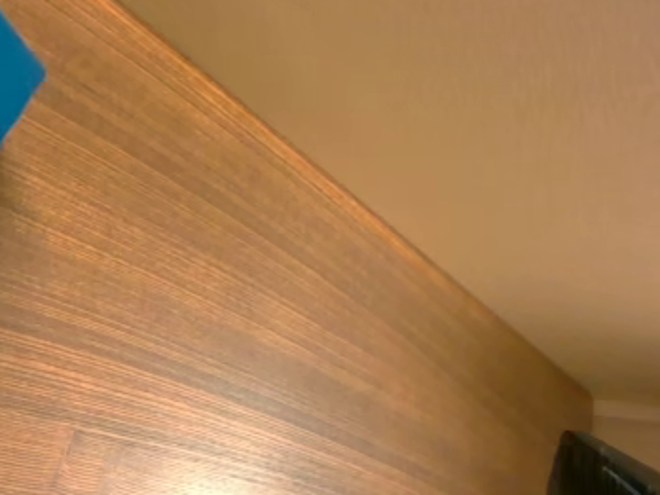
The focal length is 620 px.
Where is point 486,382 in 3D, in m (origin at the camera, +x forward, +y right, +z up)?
(0.798, 0.192, -0.168)

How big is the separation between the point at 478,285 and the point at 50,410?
0.53 m

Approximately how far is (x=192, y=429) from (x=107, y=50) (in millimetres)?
274

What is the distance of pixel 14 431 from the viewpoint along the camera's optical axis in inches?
13.14

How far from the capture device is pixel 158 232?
1.406ft

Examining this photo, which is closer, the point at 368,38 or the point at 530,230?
the point at 368,38

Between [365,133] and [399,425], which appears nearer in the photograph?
[365,133]

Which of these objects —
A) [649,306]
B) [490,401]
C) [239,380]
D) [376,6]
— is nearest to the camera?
[376,6]

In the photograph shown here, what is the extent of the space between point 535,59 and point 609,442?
86.8 cm

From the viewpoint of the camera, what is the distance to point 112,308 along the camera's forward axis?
393mm

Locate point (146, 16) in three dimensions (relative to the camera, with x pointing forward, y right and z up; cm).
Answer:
(42.9, -13.2, 16.7)

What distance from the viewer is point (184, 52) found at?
0.46 meters

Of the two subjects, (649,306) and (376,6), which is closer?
(376,6)

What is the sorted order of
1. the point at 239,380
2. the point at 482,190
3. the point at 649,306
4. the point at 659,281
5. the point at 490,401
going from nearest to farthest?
the point at 239,380 → the point at 482,190 → the point at 659,281 → the point at 649,306 → the point at 490,401

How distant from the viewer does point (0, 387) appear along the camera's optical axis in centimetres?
33.0

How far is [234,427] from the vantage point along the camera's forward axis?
464 mm

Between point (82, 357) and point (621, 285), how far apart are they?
533 millimetres

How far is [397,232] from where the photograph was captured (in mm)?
671

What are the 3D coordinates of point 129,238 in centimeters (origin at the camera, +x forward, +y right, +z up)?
(40.9, -13.7, 0.6)

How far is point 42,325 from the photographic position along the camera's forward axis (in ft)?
1.16

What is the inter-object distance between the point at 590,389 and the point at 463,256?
512 mm

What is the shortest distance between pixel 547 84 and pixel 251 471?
0.35 metres

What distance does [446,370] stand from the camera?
0.72 meters
